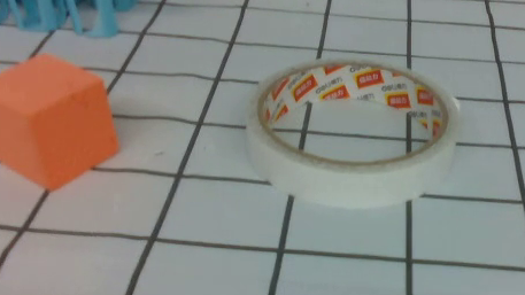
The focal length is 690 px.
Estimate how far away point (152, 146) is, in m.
0.314
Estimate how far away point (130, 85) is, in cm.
35.2
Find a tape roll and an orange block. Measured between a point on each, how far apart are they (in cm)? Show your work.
Tape roll: pixel (352, 185), depth: about 27.9 cm
Orange block: pixel (47, 119), depth: about 26.9 cm
Gap in the image plane: about 12.0 cm
Depth gap = 27.9 - 26.9 = 1.0 cm
Total distance = sqrt(gap in the image plane^2 + depth gap^2) = sqrt(12.0^2 + 1.0^2) = 12.0 cm
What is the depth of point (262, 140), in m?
0.290
